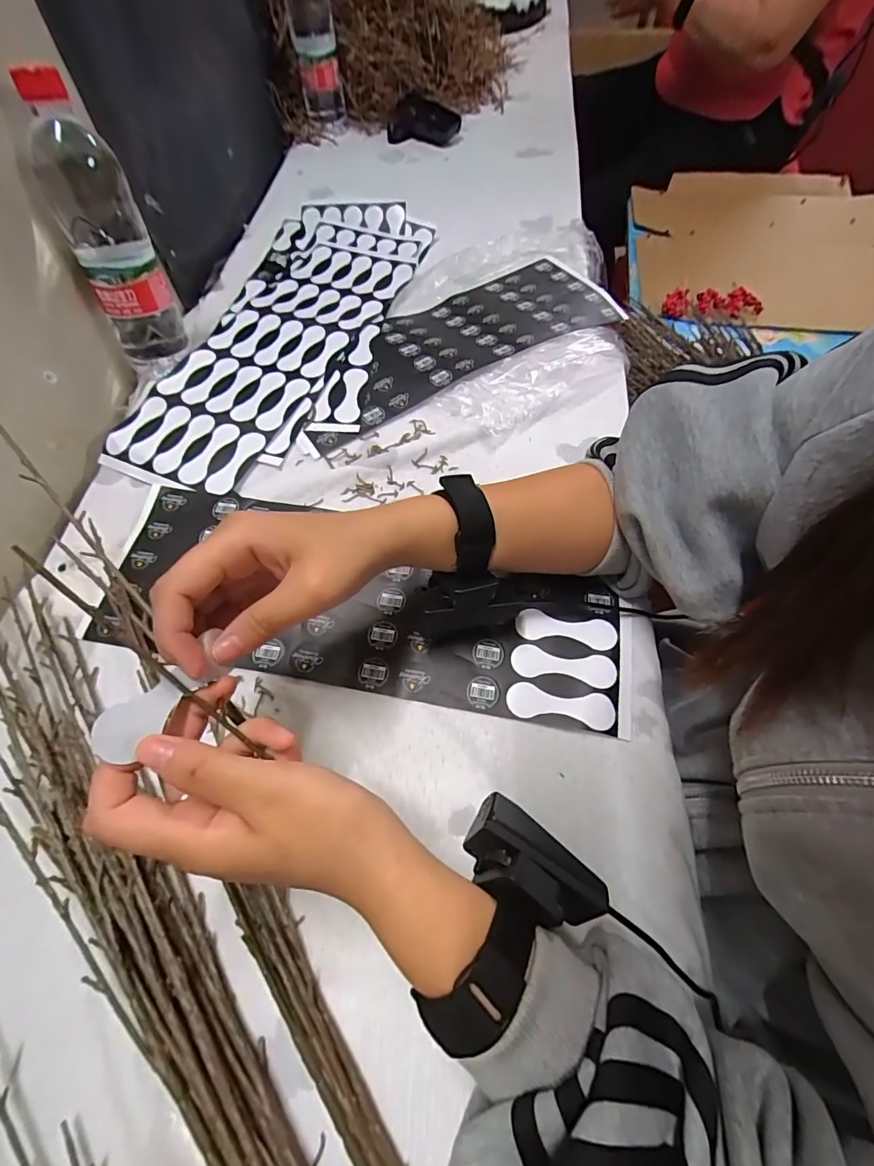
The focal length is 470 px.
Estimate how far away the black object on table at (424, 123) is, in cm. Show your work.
Edges: (387, 121), (462, 121)
Real span ~ 12.6 cm
Span in pixels = 462 - 387 = 75 px
Depth = focal length * real span / span in pixels = 470 * 12.6 / 75 = 79.0 cm
